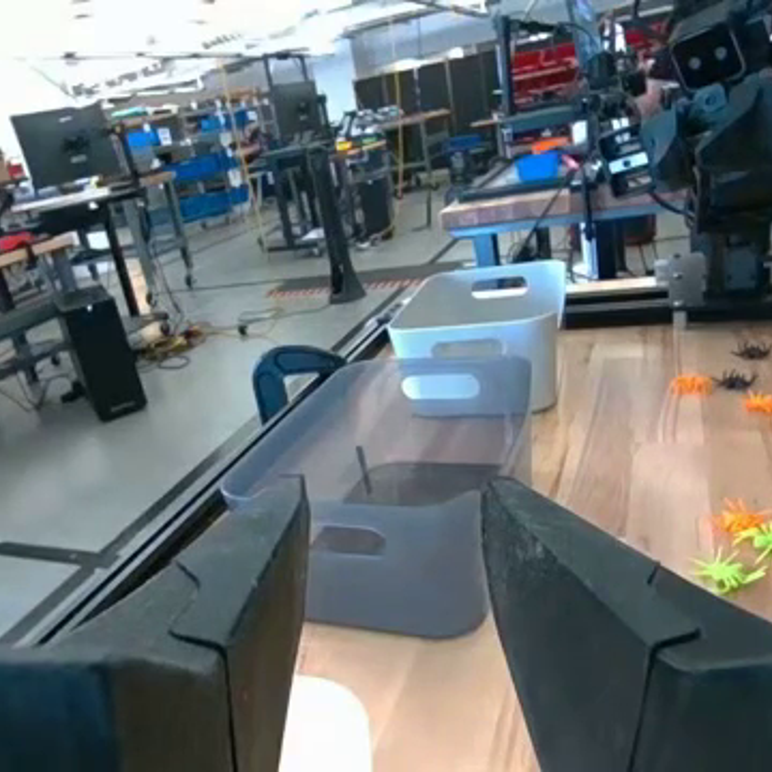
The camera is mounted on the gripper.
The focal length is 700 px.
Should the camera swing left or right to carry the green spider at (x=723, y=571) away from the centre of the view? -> left
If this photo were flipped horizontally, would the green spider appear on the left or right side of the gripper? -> left
